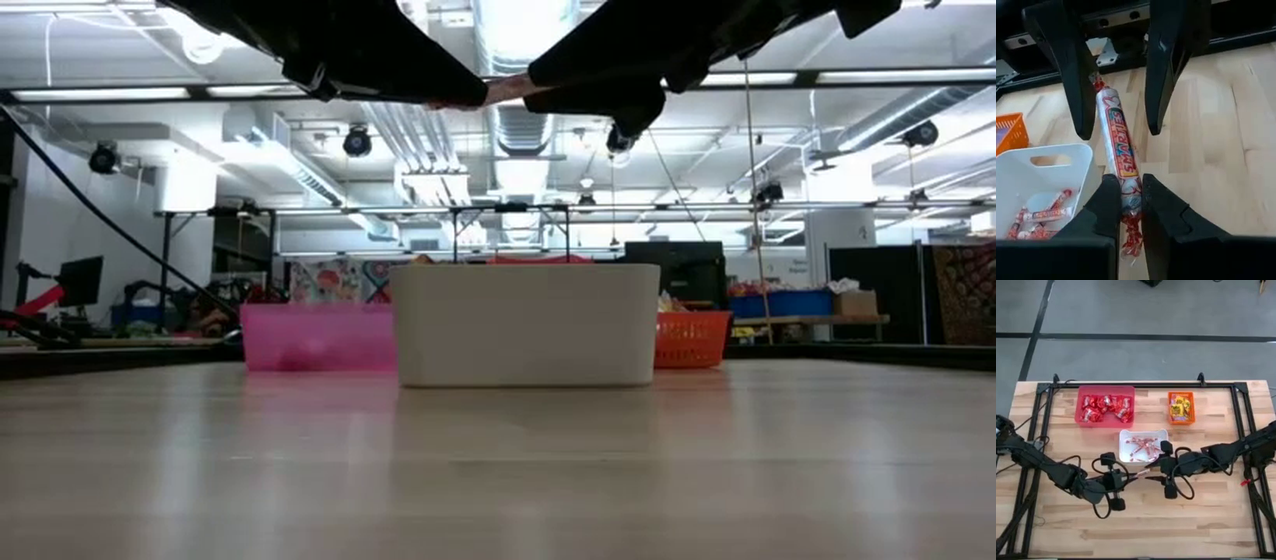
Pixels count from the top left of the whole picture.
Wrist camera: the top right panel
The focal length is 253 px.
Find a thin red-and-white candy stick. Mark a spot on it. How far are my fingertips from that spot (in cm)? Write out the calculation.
Where the fingertips would meet: at (1127, 186), depth: about 11.0 cm
Thin red-and-white candy stick: at (1116, 140), depth: about 11.7 cm
Forward = object depth - fingertip depth = 11.7 - 11.0 = 0.7 cm
Right of the fingertips: about -0.4 cm
Down from the fingertips: about -2.0 cm
Distance = sqrt(forward^2 + right^2 + down^2) = sqrt(0.7^2 + (-0.4)^2 + (-2.0)^2) = 2.2 cm
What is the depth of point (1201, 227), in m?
0.06
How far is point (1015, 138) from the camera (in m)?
0.42
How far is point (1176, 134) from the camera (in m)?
0.36
